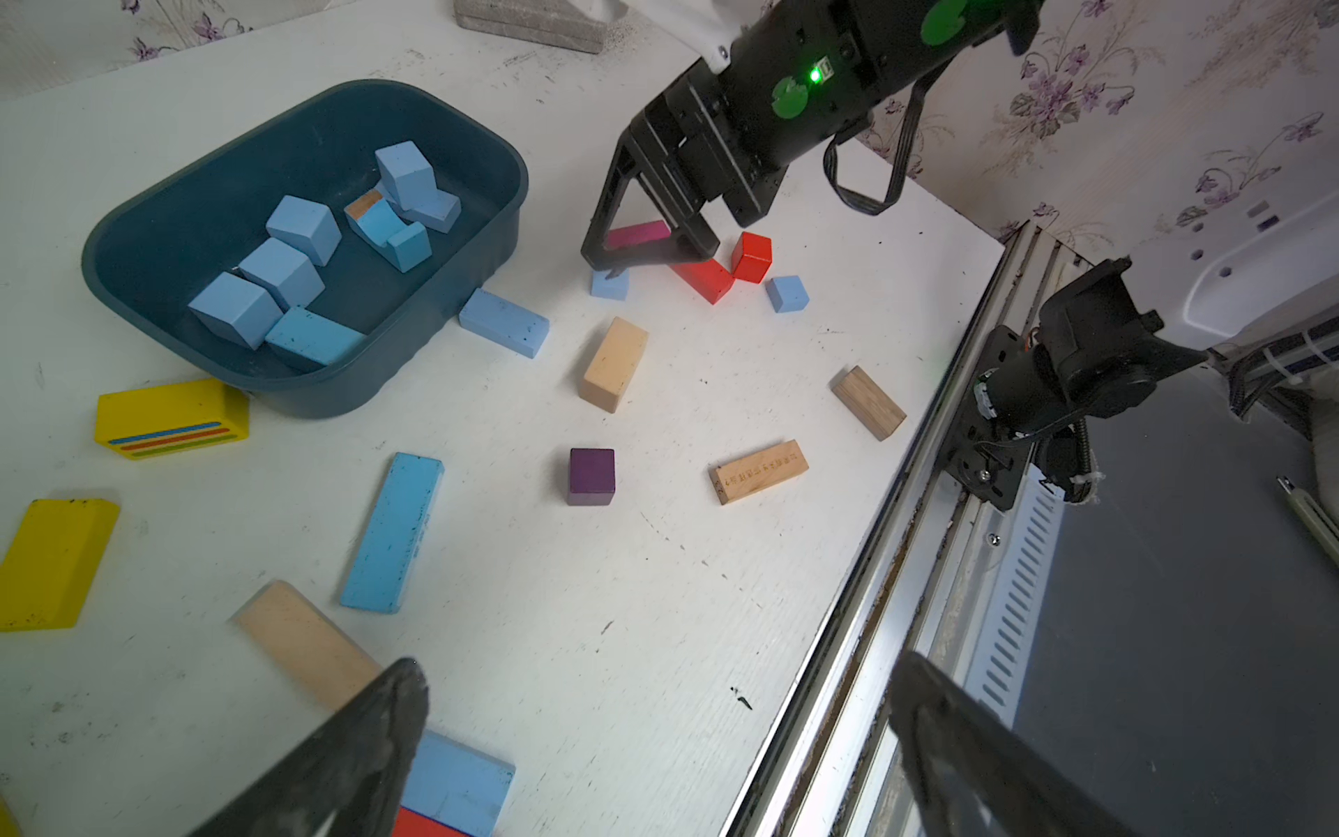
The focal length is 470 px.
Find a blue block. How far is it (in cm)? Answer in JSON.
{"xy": [374, 588], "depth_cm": 26.7}
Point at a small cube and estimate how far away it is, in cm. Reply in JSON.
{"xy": [234, 306], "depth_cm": 29.6}
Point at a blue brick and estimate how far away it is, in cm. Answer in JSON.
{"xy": [457, 782], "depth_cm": 23.9}
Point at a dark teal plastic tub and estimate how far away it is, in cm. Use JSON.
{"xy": [183, 231], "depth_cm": 29.8}
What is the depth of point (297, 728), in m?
0.24
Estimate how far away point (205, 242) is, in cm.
31.1
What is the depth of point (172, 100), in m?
0.39
